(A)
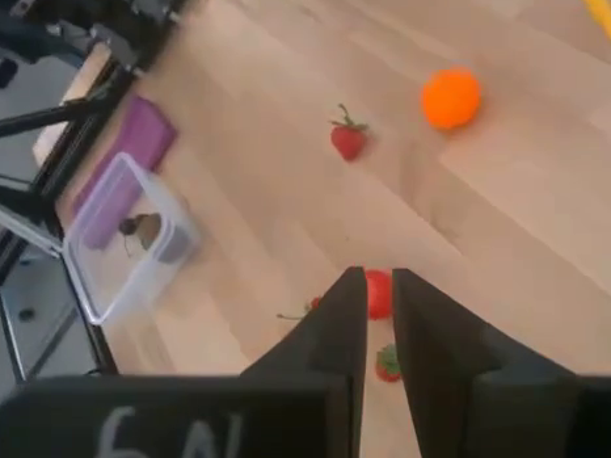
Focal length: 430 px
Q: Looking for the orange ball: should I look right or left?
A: right
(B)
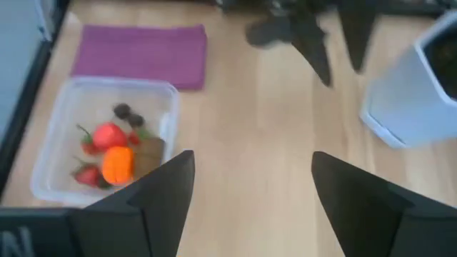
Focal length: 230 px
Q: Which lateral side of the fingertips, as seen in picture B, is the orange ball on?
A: left
